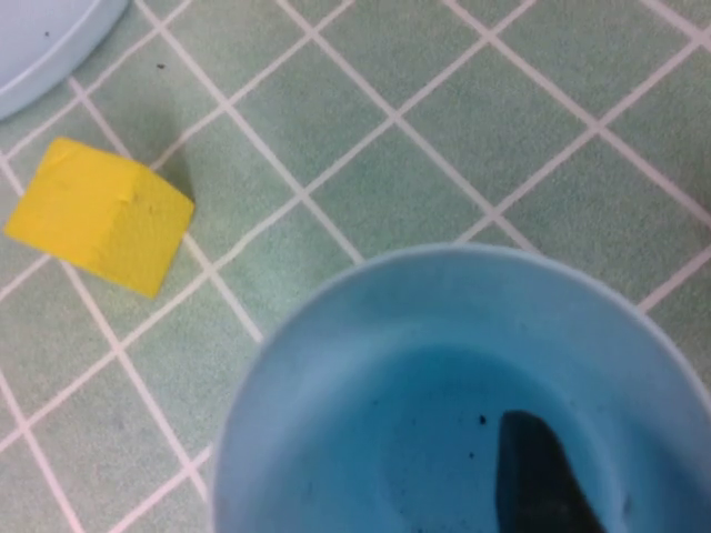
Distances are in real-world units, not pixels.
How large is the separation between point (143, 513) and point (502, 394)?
0.382 ft

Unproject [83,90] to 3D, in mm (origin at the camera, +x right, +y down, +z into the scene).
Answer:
(-104, -73, 267)

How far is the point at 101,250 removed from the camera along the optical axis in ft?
0.654

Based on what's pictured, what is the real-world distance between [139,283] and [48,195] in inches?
1.50

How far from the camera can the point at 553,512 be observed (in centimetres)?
8.1

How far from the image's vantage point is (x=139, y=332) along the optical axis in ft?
0.751

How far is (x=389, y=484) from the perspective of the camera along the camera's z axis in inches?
7.35

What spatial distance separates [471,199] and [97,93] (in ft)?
0.503

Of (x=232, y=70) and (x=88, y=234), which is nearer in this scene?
(x=88, y=234)

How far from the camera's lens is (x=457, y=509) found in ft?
0.596

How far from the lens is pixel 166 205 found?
0.219 meters

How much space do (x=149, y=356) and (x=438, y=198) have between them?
110 millimetres

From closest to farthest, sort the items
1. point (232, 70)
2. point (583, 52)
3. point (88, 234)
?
point (88, 234) < point (583, 52) < point (232, 70)

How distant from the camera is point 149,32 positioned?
267 mm

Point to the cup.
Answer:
[367,366]

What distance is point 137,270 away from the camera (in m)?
0.216

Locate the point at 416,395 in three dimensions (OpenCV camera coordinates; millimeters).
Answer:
(19, 34, 190)
